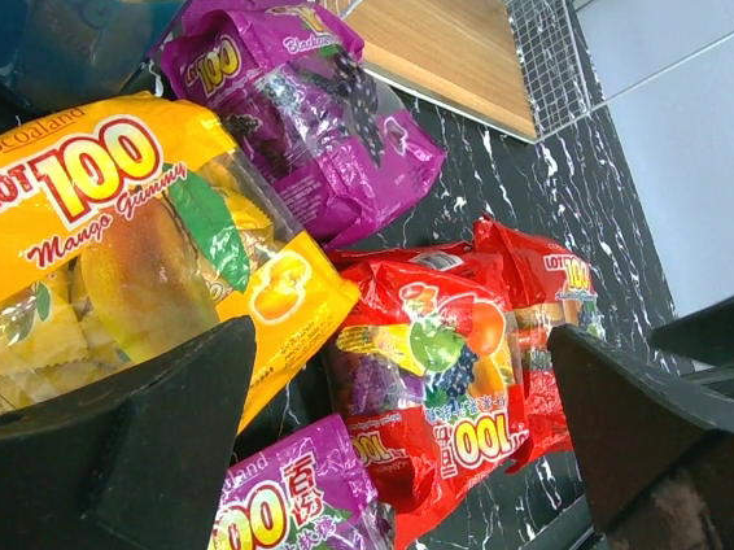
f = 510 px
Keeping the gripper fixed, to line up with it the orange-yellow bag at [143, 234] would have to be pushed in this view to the right.
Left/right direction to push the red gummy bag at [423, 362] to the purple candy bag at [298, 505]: left.
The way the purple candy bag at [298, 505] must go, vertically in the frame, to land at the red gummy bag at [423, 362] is up.
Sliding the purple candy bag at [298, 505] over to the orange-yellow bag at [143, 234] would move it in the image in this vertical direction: up.
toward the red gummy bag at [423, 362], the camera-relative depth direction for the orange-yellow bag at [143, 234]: farther
